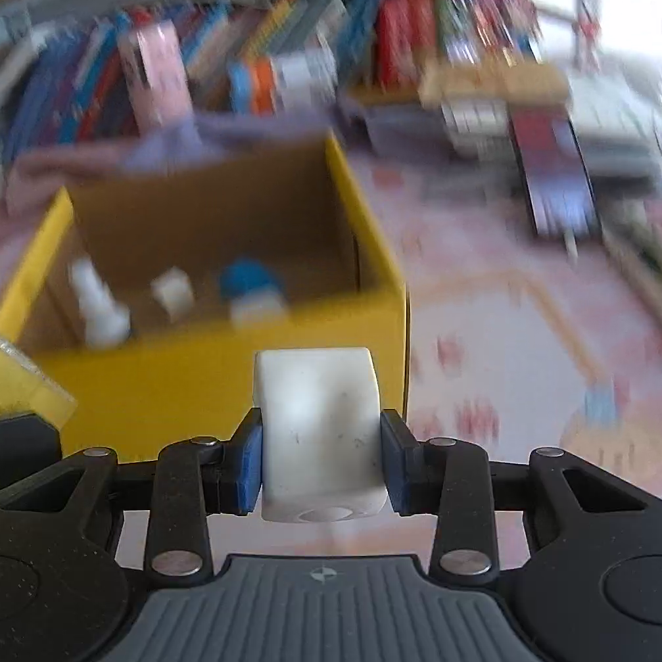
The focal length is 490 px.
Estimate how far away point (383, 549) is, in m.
0.248
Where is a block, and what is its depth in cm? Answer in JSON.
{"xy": [317, 432], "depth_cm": 12.4}
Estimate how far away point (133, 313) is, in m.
0.422
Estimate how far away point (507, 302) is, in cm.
38.4
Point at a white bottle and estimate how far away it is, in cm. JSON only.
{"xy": [100, 307], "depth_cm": 28.6}
